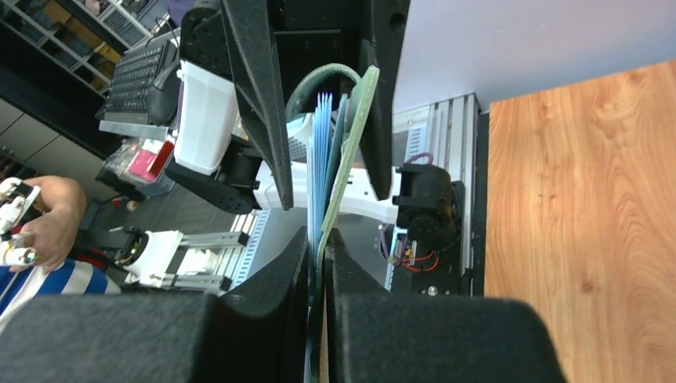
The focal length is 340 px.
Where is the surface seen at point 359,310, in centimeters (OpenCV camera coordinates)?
(0.2, 1.2, 3.3)

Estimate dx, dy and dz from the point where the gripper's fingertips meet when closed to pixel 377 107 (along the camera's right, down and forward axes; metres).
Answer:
(0.025, -0.057, 0.007)

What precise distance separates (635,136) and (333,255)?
0.549 metres

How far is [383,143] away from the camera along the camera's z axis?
6.15 inches

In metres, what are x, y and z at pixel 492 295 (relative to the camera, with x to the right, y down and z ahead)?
(0.209, 0.141, 0.452)

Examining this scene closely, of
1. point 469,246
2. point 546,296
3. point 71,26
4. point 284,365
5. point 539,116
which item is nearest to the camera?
point 284,365

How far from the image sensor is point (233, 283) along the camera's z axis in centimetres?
75.0

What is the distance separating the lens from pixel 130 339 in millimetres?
31

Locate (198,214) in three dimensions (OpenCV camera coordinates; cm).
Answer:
(-106.9, 19.5, 269.2)

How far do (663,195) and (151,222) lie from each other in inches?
135.60

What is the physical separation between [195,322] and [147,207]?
3.827 metres

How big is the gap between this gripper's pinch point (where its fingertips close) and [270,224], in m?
0.664

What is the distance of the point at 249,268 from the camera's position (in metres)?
0.748

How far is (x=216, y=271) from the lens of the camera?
80.5cm

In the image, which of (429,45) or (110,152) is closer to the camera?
(429,45)

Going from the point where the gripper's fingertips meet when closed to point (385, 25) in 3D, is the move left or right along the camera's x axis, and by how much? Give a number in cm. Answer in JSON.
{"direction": "right", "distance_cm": 2.9}

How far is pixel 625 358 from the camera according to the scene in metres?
0.349

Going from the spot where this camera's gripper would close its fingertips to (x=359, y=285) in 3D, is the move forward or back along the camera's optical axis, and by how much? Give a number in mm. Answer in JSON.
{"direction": "back", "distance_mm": 65}

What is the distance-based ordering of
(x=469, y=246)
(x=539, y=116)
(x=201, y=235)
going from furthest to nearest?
(x=201, y=235), (x=539, y=116), (x=469, y=246)

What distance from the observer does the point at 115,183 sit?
350.0 centimetres

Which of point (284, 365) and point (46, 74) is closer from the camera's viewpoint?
point (284, 365)

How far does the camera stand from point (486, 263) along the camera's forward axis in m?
0.477

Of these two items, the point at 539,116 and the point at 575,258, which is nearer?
the point at 575,258

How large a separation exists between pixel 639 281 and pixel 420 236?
241mm

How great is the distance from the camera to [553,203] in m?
0.472

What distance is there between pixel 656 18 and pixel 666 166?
8.84 inches

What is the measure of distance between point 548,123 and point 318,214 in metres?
0.563
